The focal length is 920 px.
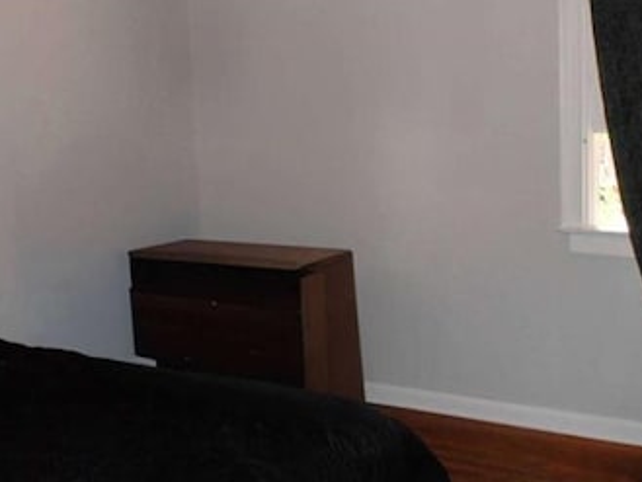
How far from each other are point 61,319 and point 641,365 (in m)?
2.25

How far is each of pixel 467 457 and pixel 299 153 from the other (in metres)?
1.47

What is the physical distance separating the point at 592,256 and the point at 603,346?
0.34 meters

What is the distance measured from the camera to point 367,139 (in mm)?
3845

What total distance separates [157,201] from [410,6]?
142cm

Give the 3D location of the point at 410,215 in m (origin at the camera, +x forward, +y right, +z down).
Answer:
(3.80, 0.37, -0.11)

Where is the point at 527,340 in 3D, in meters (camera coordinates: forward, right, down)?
(3.65, 0.81, 0.39)

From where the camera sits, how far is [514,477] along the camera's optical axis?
3.23 m

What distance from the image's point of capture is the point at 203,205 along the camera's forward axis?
436cm

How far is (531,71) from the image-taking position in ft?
11.3

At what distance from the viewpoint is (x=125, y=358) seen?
405 cm

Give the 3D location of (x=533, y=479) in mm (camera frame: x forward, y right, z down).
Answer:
(3202, 728, 815)

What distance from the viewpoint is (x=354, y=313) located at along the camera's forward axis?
152 inches

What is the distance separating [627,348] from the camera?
11.3 feet

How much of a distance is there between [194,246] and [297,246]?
0.46 meters

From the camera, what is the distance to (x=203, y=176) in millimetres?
4331

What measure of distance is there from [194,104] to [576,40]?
5.87 feet

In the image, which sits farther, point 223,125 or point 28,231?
point 223,125

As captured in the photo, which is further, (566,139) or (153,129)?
(153,129)

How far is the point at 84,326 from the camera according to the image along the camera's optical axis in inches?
151
